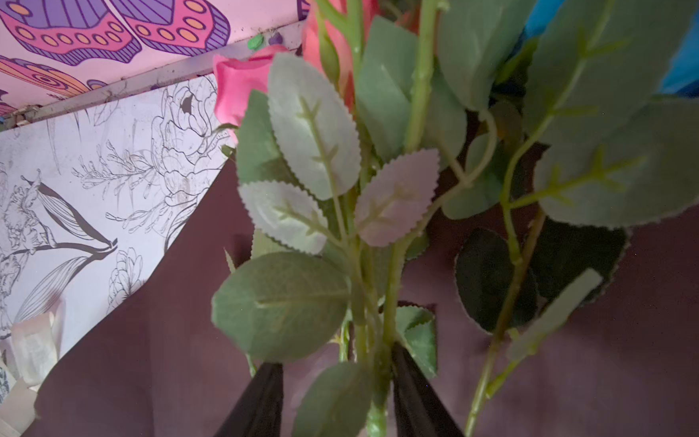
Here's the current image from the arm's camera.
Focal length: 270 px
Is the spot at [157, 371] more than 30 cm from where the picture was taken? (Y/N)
N
